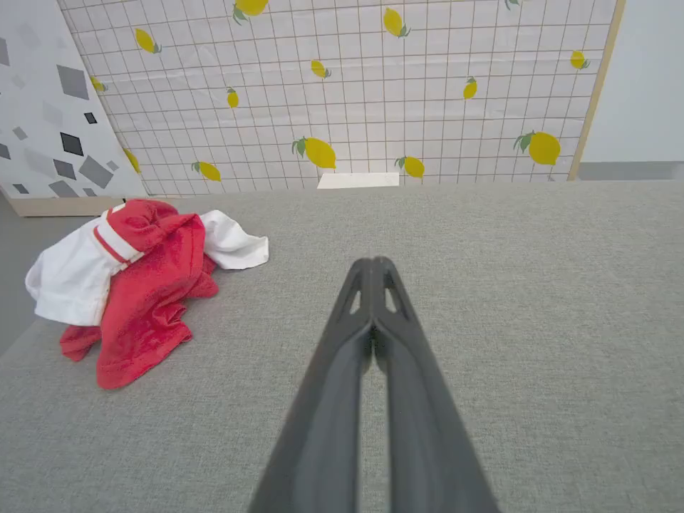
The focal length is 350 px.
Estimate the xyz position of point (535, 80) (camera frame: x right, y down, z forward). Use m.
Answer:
(0.447, -0.407, 0.757)

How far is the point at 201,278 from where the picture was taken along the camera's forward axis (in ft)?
0.97

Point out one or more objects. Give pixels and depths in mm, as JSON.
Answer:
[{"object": "grey-speckled panel", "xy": [13, 92], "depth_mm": 932}, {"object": "garment", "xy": [134, 292], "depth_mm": 255}]

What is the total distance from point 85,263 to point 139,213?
5.0 centimetres

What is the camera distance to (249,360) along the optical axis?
25.6cm

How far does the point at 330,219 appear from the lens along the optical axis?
0.39 metres

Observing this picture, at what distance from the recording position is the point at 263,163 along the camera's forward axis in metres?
0.99

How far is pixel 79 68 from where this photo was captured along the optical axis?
0.87 metres

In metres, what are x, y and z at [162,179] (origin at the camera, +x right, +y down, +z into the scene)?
(-0.543, -0.236, 1.064)

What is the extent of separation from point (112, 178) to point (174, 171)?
8.57 inches

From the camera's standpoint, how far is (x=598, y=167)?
104.6cm

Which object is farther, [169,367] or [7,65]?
[7,65]

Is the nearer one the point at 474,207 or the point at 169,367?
the point at 169,367

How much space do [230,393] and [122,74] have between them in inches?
38.16

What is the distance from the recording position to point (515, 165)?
2.929 ft

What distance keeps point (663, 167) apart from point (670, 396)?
122.0 cm

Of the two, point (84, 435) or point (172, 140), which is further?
point (172, 140)

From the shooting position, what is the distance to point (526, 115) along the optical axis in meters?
0.81
